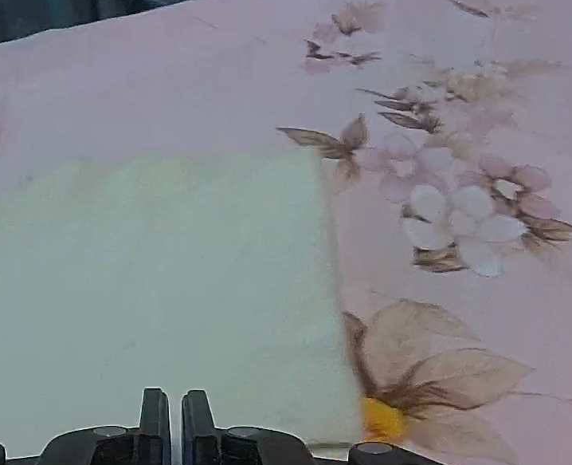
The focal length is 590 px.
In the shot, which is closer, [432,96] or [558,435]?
[558,435]

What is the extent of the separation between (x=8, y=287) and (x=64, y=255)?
30 millimetres

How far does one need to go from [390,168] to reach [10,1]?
1370 millimetres

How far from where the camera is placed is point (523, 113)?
334 millimetres

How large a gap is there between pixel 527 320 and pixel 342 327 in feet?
0.25

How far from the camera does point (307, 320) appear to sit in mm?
226

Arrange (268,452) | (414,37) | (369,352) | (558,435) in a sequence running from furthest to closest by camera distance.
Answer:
1. (414,37)
2. (369,352)
3. (558,435)
4. (268,452)

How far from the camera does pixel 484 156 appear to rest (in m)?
0.30

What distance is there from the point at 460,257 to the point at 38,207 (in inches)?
8.00

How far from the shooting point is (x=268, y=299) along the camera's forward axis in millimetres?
235

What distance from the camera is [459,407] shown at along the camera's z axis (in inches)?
7.73

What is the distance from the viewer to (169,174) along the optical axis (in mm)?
299

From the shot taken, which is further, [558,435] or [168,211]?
[168,211]

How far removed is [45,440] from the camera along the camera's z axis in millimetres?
183

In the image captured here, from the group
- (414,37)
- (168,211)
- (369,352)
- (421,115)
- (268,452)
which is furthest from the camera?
(414,37)

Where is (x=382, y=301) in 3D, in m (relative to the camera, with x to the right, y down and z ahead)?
(0.039, 0.027, 0.237)

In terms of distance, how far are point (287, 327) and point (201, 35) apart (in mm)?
277

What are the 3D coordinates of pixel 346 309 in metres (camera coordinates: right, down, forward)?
(0.024, 0.030, 0.234)

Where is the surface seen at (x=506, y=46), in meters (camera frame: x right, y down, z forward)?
(0.166, -0.135, 0.403)

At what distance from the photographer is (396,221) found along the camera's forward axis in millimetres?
273

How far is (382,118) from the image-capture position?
0.34 metres

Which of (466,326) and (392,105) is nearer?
(466,326)

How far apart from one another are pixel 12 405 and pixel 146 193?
0.13 meters
